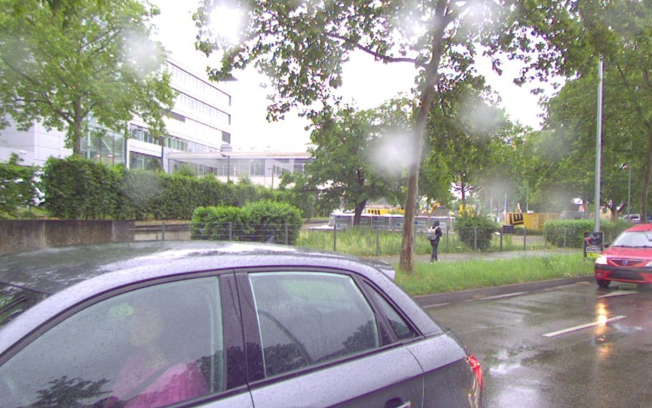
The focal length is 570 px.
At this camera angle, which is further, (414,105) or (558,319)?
(414,105)

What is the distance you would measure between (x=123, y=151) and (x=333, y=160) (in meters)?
40.9

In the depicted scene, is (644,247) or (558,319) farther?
(644,247)

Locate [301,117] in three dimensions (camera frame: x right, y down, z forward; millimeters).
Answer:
(-668, -2206, 15069)

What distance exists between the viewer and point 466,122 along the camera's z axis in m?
15.9

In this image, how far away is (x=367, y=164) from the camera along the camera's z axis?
3240 centimetres

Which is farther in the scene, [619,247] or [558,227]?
[558,227]

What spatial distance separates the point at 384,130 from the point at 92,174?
20.2 meters

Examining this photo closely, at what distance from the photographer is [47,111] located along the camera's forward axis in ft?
104

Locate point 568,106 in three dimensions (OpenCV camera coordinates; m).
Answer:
(10.58, -4.07, 25.49)

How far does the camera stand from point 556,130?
2596 cm

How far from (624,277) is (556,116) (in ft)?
43.7

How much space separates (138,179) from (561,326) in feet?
54.1

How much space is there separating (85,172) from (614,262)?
15.2m

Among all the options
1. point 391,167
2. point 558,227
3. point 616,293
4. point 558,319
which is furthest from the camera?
point 558,227

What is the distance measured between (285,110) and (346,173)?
21.2 meters

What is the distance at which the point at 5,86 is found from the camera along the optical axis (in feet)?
95.1

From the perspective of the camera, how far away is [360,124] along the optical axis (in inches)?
1345

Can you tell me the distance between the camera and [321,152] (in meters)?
35.8

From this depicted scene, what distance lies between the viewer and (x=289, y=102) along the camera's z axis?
1428 cm

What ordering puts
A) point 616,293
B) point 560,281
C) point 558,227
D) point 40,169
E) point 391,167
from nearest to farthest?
point 616,293, point 560,281, point 40,169, point 391,167, point 558,227

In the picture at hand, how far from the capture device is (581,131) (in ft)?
77.4

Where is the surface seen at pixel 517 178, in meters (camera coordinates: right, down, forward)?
(16.43, -2.09, 49.78)
